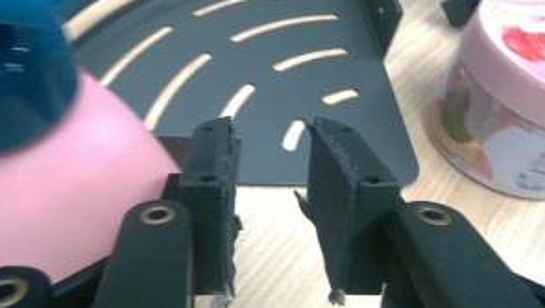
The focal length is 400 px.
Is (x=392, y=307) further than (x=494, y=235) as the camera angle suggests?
No

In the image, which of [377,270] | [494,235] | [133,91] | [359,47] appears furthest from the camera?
[359,47]

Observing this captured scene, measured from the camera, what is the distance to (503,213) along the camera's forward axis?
220 millimetres

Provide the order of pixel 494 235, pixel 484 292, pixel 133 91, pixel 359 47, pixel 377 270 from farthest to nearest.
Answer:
pixel 359 47 → pixel 133 91 → pixel 494 235 → pixel 377 270 → pixel 484 292

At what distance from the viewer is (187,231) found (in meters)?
0.067

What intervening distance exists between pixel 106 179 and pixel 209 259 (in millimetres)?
41

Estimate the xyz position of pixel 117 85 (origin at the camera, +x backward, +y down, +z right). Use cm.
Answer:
(-24.0, -4.2, -9.6)

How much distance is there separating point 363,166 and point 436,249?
0.025 metres

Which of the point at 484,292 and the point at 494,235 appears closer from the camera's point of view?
the point at 484,292

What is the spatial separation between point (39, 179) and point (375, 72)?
22.6 cm

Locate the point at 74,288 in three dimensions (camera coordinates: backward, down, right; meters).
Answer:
(-0.061, 0.021, -0.031)

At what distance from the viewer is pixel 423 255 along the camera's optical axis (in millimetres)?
64

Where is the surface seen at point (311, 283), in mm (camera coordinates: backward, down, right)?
(-184, 58, 17)

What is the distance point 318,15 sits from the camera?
305 millimetres

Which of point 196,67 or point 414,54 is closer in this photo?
point 196,67

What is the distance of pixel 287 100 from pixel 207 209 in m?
0.180

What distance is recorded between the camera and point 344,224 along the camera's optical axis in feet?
0.276

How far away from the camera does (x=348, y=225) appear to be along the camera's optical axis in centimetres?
8.2

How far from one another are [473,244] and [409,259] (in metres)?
0.010

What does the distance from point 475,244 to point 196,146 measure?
5.7 cm

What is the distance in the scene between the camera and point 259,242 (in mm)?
192

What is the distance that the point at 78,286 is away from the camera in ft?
0.204

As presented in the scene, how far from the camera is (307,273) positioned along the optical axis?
0.186m
